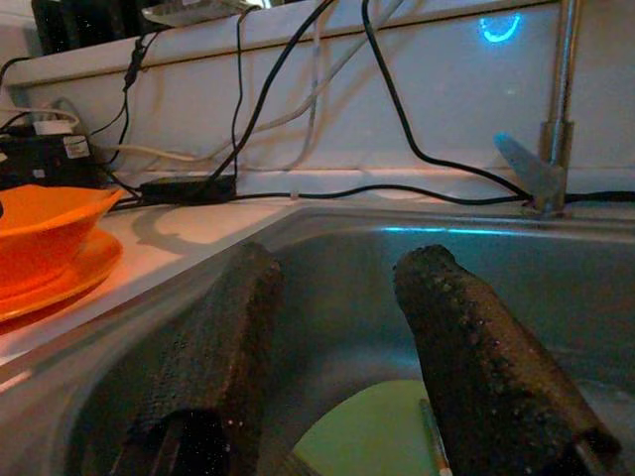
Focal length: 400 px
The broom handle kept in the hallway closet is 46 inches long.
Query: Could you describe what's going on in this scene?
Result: Two dark, rough-textured gripper fingers reach over a metal sink with a green, round-edged item lying in it. Orange dishes sit on the counter to the left, and a faucet stands at the back right. Several black and pale cables run along the wall and counter behind the sink.
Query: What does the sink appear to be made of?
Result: It appears to be made of metal, probably stainless steel.
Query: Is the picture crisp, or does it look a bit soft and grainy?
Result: It looks somewhat soft and grainy, with fairly dim lighting.
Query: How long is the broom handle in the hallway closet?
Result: The broom handle is 46 inches long.
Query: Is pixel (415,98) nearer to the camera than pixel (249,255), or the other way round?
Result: pixel (249,255)
